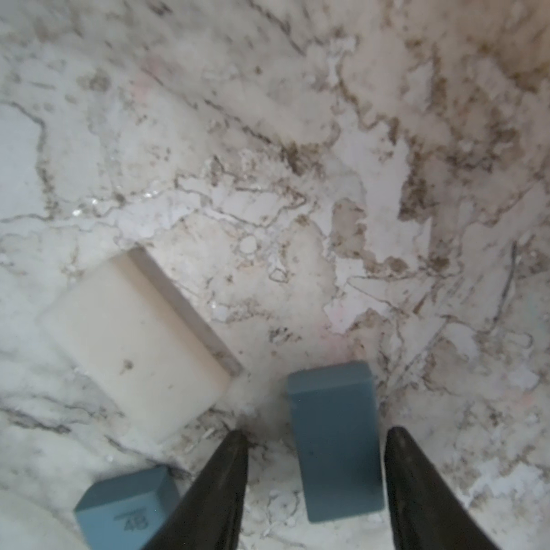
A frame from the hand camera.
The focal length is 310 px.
**If the white eraser at pixel (112, 321) were pulled directly toward the blue-grey eraser at pixel (332, 404), would it move to the right or left in the image?
a) right b) left**
a)

**If one arm comes in from the left edge of the photo and another from the right, which arm is farther from the white eraser at pixel (112, 321), left or right?
a) right b) left**
a)

